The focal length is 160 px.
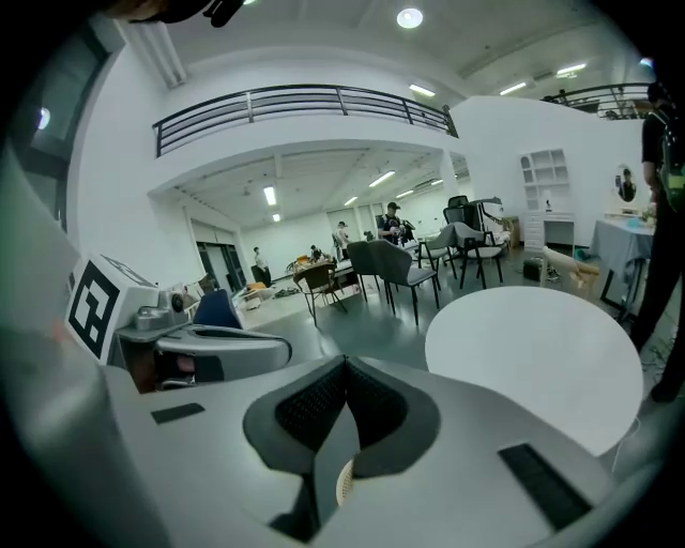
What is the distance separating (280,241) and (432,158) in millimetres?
5273

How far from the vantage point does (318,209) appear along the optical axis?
5360 millimetres

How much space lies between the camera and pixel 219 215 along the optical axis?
3.85 meters

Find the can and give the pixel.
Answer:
(344, 485)

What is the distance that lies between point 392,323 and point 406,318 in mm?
163

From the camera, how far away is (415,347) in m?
1.17

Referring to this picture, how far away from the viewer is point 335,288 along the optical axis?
102.44 inches

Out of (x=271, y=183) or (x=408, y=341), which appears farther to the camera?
(x=271, y=183)

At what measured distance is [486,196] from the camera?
2919mm

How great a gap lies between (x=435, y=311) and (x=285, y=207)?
5.32 metres

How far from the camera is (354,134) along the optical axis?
6.837ft

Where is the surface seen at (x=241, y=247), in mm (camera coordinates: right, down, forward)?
(-3540, -939, 4857)

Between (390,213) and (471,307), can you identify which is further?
(390,213)

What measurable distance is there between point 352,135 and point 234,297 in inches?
195.87

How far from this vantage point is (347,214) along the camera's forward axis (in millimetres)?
5795

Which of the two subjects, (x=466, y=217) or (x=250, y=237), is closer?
(x=466, y=217)

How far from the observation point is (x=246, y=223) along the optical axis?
4.77 metres

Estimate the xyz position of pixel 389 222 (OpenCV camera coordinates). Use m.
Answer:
(0.820, -1.009, 2.896)
